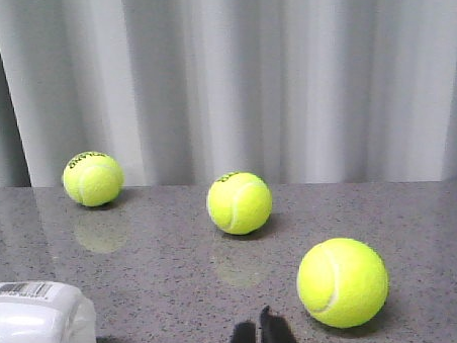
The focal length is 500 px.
(1) Can I get the width of the tennis ball at x=342, y=279?
[a] 0.319 m
[b] 0.067 m
[c] 0.146 m
Solution: [b] 0.067 m
(2) how far is the yellow ball at x=239, y=198 from the tennis ball at x=342, y=279 in real life
[a] 0.041 m
[b] 0.086 m
[c] 0.181 m
[d] 0.019 m
Solution: [c] 0.181 m
(3) Let me know the depth of the tennis ball at x=342, y=279.
[a] 0.352 m
[b] 0.240 m
Solution: [a] 0.352 m
(4) For a 0.2 m opening, is the yellow ball at x=239, y=198 narrow enough?
[a] Yes
[b] No
Solution: [a] Yes
(5) Looking at this photo, what's the depth of the yellow ball at x=239, y=198?
[a] 1.078 m
[b] 0.343 m
[c] 0.502 m
[d] 0.736 m
Solution: [c] 0.502 m
